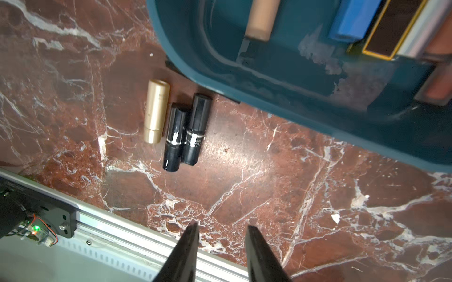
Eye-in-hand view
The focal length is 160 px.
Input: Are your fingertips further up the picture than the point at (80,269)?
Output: yes
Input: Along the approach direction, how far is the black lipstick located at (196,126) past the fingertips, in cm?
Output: ~9.1 cm
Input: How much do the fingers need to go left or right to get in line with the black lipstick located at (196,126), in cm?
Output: left: 2.7 cm
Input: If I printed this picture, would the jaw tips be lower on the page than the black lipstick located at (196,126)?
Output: yes
